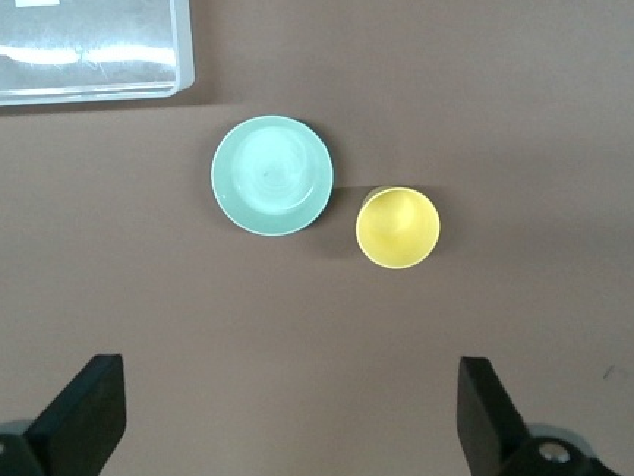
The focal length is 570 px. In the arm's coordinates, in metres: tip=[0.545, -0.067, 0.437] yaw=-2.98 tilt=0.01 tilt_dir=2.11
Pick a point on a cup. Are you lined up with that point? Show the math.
Cup: at (398, 220)
Going straight down, the gripper lands at: (315, 197)
Gap right in the image ≈ 0.083 m
Gap up in the image ≈ -0.024 m
Image right, in the arm's axes = (cos(yaw), sin(yaw)) = (cos(-2.98), sin(-2.98)) = (-0.987, -0.161)
Image up, in the arm's axes = (-sin(yaw), cos(yaw)) = (0.161, -0.987)
Move = gap right × image right + gap up × image up = 0.083 × (-0.987, -0.161) + (-0.024) × (0.161, -0.987) = (-0.086, 0.010) m
Target = tip + move = (0.545, -0.067) + (-0.086, 0.010) = (0.459, -0.057) m
Distance to move = √((-0.086)² + 0.010²) = 0.087 m
Lined up (within 0.02 m)? 0.087 ≥ 0.02, so no
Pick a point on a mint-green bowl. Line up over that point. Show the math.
Mint-green bowl: at (271, 166)
Going straight down, the gripper lands at: (315, 197)
Gap right in the image ≈ -0.045 m
Gap up in the image ≈ 0.032 m
Image right, in the arm's axes = (cos(yaw), sin(yaw)) = (cos(-2.98), sin(-2.98)) = (-0.987, -0.161)
Image up, in the arm's axes = (-sin(yaw), cos(yaw)) = (0.161, -0.987)
Move = gap right × image right + gap up × image up = -0.045 × (-0.987, -0.161) + 0.032 × (0.161, -0.987) = (0.050, -0.024) m
Target = tip + move = (0.545, -0.067) + (0.050, -0.024) = (0.595, -0.091) m
Distance to move = √(0.050² + (-0.024)²) = 0.055 m
Lined up to begin with (within 0.02 m)? 0.055 ≥ 0.02, so no
